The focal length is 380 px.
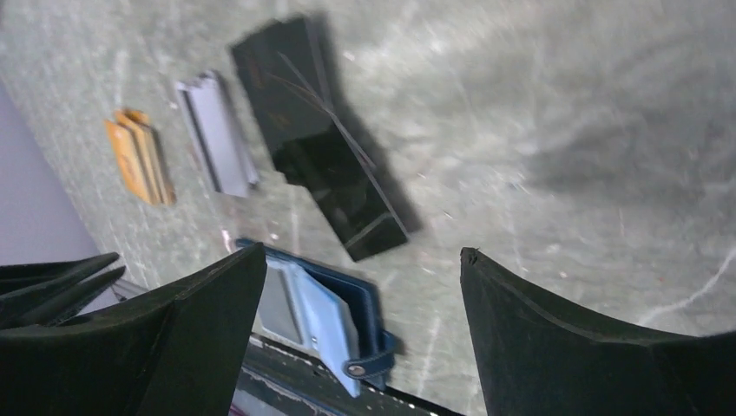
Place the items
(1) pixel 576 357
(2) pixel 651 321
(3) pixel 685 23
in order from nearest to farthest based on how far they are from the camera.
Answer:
(1) pixel 576 357, (3) pixel 685 23, (2) pixel 651 321

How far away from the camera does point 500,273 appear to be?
109mm

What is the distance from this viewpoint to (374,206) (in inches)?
8.54

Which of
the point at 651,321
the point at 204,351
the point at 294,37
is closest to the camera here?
the point at 204,351

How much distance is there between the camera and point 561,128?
15.2 cm

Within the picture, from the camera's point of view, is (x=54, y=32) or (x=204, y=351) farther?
(x=54, y=32)

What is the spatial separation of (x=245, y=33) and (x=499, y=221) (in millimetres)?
190

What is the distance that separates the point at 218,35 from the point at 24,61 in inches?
17.50

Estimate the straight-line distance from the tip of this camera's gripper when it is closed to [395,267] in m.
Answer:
0.099

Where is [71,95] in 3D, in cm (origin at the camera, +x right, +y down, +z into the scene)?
(-36.9, -13.5, 45.3)

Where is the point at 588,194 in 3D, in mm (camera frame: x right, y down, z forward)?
(89, -5, 157)

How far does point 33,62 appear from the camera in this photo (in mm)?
480

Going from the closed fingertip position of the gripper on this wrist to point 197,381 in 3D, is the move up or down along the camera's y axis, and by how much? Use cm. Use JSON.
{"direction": "down", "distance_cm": 2.5}

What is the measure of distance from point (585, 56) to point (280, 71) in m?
0.154

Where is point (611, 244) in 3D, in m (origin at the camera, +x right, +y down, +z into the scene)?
(0.101, 0.017, 0.160)

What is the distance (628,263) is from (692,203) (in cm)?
3.5

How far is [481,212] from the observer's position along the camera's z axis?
0.624 ft

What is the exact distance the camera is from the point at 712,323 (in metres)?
0.150

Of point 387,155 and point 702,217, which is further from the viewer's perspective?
point 387,155

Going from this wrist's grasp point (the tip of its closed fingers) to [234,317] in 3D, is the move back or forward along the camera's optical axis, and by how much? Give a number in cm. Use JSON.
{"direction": "back", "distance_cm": 3.3}

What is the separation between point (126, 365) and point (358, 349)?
22.6 cm

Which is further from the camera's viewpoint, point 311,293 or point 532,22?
point 311,293

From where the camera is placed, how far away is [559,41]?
140 mm

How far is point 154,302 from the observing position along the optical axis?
86mm

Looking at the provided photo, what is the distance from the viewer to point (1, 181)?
627mm

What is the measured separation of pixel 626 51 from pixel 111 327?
167 mm

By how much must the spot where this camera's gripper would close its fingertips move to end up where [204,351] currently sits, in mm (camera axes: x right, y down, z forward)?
(-38, 19, -53)
